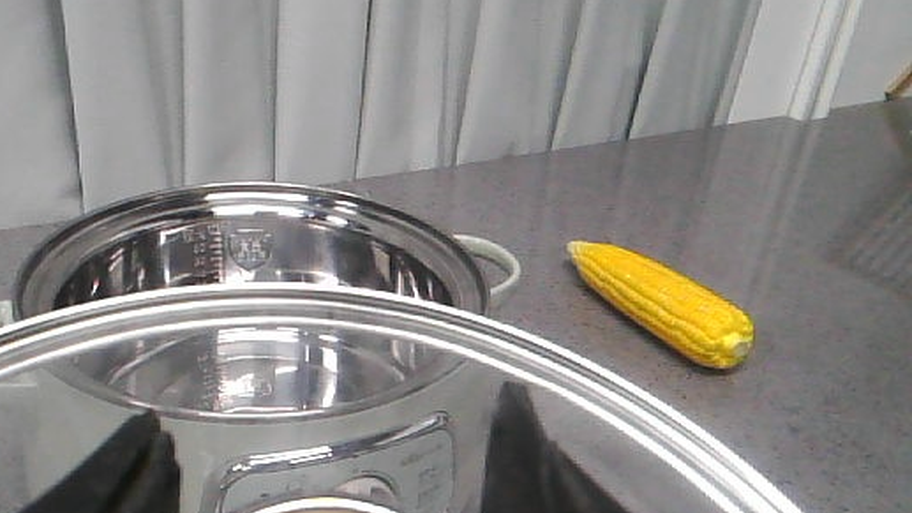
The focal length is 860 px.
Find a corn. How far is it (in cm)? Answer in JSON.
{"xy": [667, 302], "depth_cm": 64.0}
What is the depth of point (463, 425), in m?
0.376
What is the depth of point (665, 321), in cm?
63.7
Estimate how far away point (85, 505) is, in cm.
9.1
